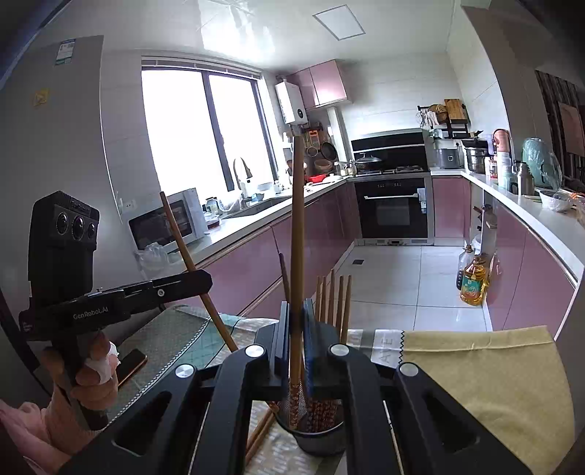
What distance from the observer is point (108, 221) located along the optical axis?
0.47 meters

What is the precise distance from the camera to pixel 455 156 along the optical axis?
66.47 inches

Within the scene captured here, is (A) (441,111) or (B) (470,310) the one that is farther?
(A) (441,111)

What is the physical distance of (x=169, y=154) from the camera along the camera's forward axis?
4.299ft

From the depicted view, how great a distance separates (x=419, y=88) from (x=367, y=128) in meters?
0.88

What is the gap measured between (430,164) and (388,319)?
73.11 inches

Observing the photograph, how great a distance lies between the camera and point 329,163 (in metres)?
2.66

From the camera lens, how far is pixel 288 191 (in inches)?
87.68

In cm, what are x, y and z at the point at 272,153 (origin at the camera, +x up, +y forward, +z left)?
(111.7, 233.8, 24.4)

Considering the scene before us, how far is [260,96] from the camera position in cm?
206.5

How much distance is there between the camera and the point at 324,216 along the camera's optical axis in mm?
1861

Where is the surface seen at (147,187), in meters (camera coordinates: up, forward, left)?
(0.397, 1.104, 0.888)

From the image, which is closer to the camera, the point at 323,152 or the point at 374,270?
the point at 374,270

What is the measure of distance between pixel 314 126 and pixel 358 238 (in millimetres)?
1536

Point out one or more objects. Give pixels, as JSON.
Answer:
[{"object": "upright chopstick", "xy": [297, 234]}, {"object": "black holder", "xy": [314, 439]}]

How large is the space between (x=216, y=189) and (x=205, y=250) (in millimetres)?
1051

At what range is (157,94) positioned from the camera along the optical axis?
1.11 metres
